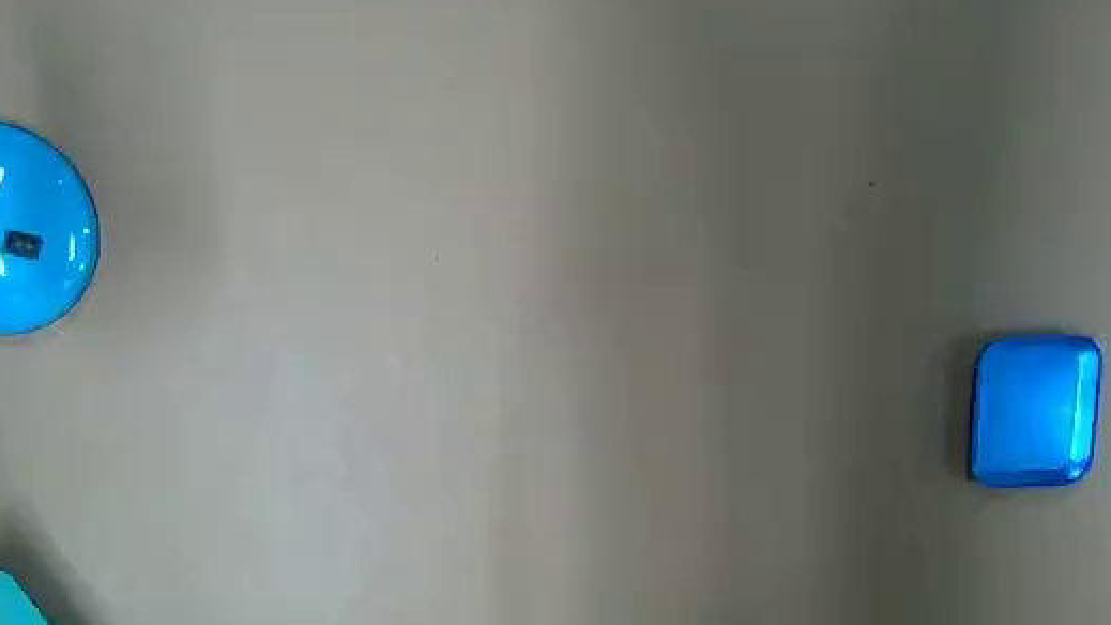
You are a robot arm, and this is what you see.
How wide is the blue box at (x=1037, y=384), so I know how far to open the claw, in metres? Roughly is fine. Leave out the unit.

0.08

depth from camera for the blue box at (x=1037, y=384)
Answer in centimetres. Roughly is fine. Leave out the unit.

56

